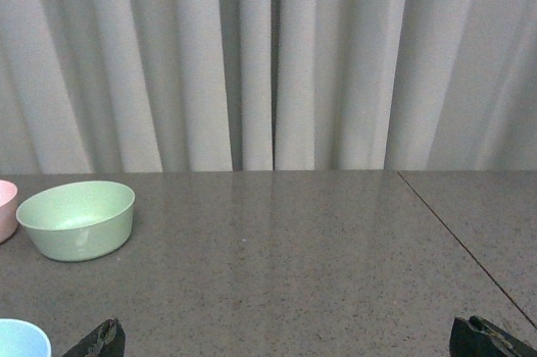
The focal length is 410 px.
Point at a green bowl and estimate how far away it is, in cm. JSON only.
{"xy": [90, 234], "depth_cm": 38.4}
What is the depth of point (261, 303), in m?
0.349
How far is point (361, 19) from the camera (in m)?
0.536
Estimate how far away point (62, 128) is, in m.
0.591
